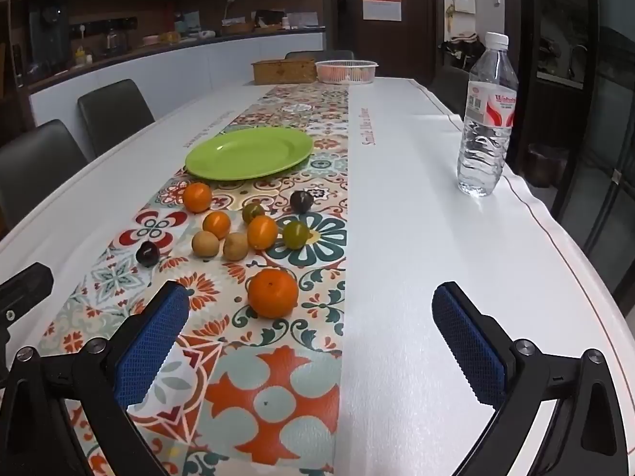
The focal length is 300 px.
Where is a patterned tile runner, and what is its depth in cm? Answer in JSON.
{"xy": [240, 405], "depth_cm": 16.0}
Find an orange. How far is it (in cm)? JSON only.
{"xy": [273, 289], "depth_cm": 21.8}
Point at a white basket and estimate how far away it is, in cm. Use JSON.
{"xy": [334, 72], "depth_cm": 110.9}
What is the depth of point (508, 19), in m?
1.357
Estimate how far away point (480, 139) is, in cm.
33.4
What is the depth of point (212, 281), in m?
0.263
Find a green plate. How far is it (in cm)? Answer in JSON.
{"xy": [248, 153], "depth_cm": 51.8}
